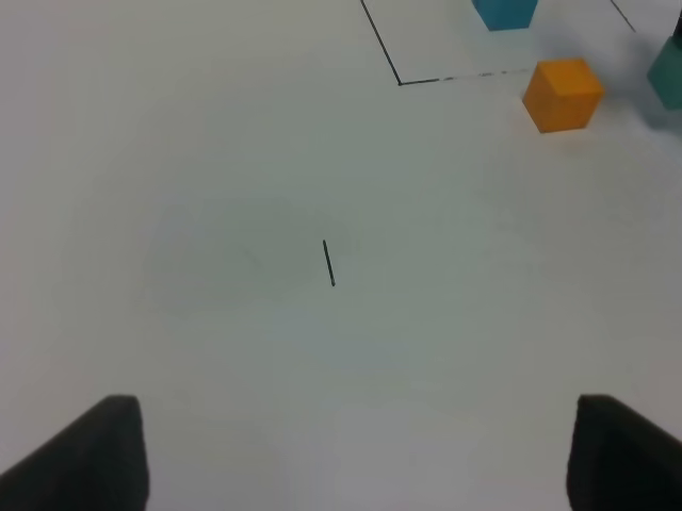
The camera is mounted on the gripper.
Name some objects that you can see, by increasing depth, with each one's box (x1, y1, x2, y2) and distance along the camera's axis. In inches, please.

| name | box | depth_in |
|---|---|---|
| green cube | [648, 37, 682, 110] | 18.8 |
| orange cube | [523, 59, 604, 133] | 19.4 |

